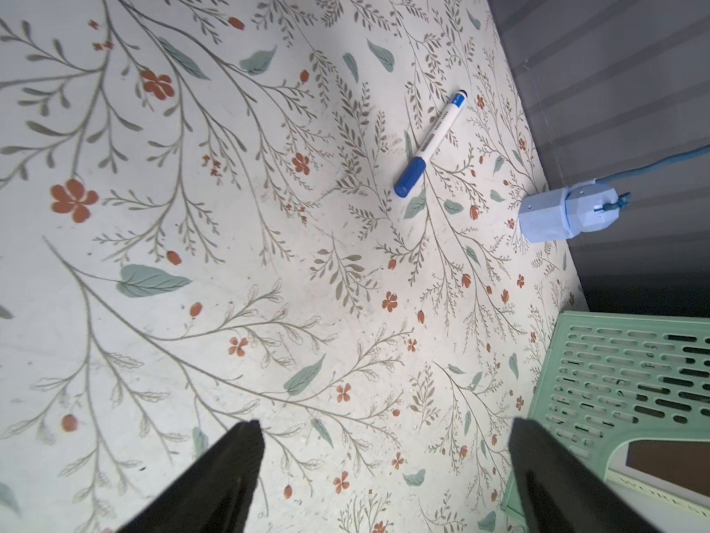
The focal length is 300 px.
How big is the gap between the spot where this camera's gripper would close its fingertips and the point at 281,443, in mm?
142

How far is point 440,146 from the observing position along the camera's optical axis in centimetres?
30.5

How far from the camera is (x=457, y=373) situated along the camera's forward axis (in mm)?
300

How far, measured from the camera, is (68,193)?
164 millimetres

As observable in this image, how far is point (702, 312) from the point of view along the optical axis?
38.3 cm

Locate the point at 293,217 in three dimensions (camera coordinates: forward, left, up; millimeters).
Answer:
(222, 43, 33)

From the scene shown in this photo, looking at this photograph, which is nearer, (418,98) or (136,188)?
(136,188)

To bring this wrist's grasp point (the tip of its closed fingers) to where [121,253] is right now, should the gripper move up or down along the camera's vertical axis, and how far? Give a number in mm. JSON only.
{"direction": "up", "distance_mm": 57}

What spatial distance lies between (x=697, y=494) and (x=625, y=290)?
11.90 inches

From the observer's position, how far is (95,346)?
16.5cm

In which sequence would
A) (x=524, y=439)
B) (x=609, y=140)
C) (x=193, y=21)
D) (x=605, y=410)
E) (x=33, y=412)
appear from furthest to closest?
1. (x=609, y=140)
2. (x=605, y=410)
3. (x=193, y=21)
4. (x=33, y=412)
5. (x=524, y=439)

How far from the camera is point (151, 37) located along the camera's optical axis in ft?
0.61

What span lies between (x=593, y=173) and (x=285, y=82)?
0.44m

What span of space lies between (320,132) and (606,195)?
30.8 cm

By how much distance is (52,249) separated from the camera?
16.0cm

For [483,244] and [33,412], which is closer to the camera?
[33,412]

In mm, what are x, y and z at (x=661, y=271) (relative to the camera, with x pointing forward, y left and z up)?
(397, -451, -6)

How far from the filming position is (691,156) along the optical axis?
0.797 ft

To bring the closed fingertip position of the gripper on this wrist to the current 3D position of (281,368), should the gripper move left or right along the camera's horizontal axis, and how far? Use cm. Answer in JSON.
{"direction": "left", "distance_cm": 5.9}

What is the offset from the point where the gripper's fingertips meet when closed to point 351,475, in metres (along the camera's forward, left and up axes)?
(0.138, 0.011, -0.102)

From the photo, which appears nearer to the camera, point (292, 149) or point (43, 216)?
point (43, 216)

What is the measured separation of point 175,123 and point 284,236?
87mm

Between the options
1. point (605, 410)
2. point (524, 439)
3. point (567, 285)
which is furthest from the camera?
point (567, 285)

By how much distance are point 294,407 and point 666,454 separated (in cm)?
34.3

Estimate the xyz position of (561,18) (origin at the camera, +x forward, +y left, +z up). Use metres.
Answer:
(0.351, -0.260, 0.292)

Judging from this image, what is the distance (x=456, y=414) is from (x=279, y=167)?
0.27m

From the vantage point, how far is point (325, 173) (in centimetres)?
23.6
